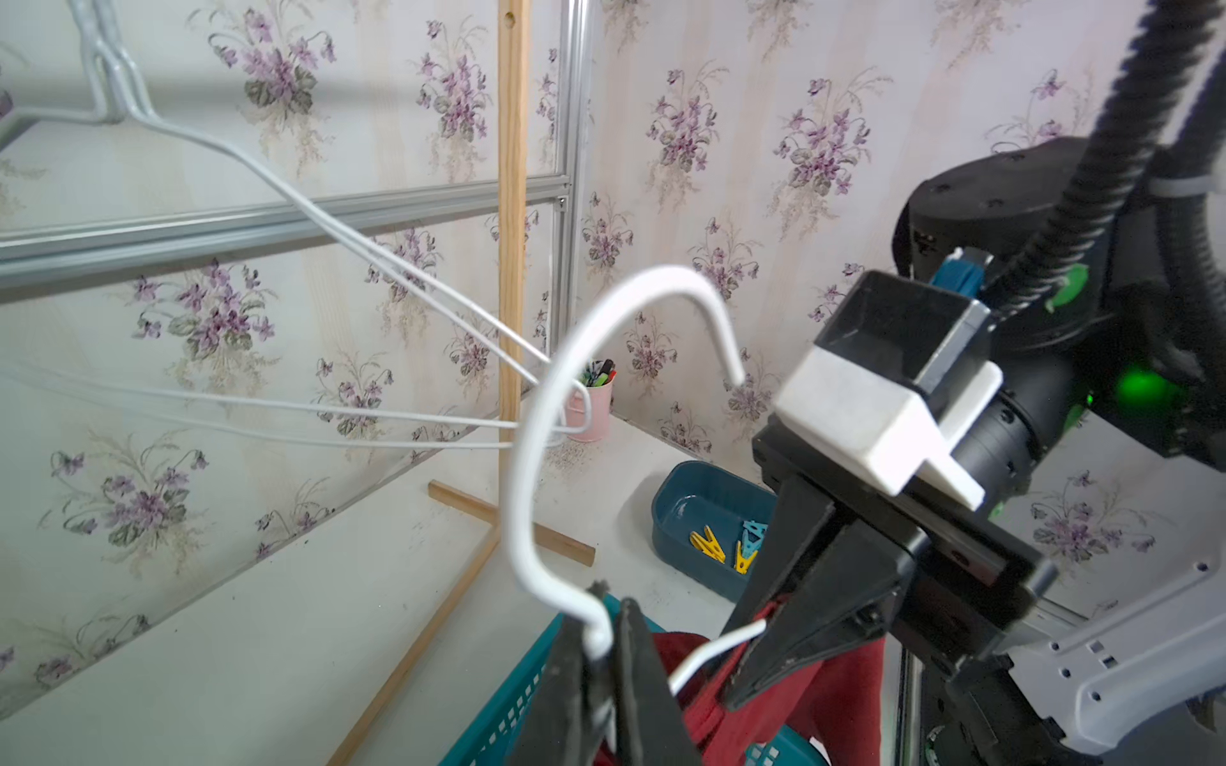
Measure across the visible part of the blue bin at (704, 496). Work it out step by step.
True size ≈ 16.7 cm
Opposite edges: (684, 573), (732, 474)
Apparent size = √((732 − 684)² + (573 − 474)²) = 110 px
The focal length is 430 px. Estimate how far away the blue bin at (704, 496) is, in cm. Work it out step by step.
Distance from the camera = focal length × true size / apparent size = 430 × 16.7 / 110 = 65.3 cm
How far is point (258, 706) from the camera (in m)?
0.423
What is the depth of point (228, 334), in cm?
47.7
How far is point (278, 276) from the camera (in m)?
0.500
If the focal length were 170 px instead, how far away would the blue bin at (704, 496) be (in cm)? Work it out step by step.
Distance from the camera = focal length × true size / apparent size = 170 × 16.7 / 110 = 25.8 cm
